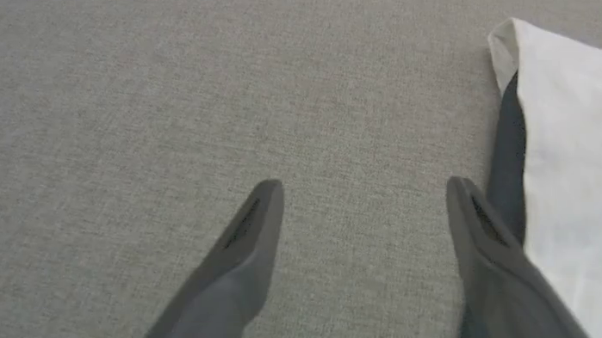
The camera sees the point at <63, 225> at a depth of 178 mm.
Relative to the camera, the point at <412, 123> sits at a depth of 216 mm.
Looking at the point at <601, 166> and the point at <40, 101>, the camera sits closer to the point at <601, 166>.
